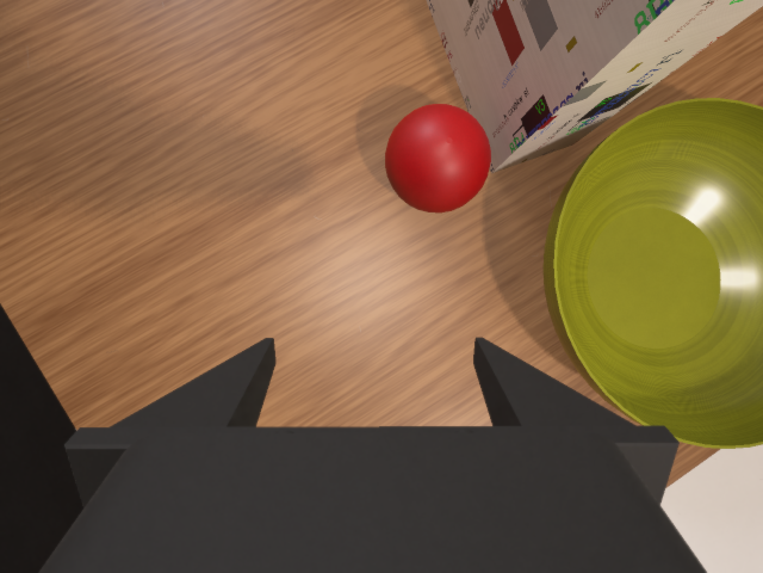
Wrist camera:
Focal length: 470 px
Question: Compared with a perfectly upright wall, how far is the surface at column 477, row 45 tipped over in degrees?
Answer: 0

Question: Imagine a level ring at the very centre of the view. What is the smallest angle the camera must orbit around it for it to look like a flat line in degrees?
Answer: 84

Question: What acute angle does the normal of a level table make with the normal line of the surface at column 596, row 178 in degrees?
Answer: 41

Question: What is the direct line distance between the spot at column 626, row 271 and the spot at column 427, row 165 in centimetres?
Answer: 14.8

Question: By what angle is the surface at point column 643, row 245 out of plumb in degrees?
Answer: 90

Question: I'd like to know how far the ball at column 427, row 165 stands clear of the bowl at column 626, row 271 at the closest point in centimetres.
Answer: 3.8

